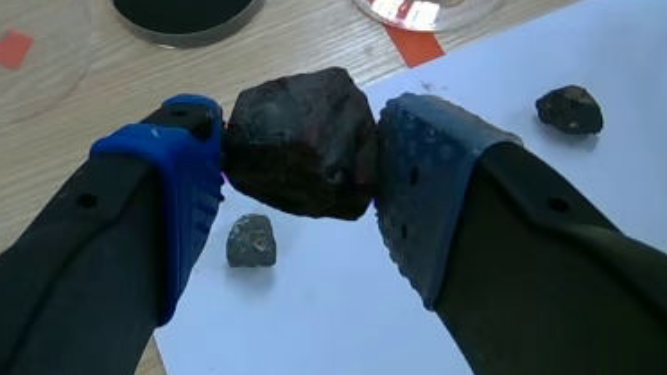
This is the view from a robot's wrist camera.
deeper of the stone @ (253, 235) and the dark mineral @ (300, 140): The stone.
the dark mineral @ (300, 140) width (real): 30 millimeters.
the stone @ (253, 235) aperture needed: 19 millimeters.
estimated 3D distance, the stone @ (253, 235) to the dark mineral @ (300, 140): 174 millimeters.
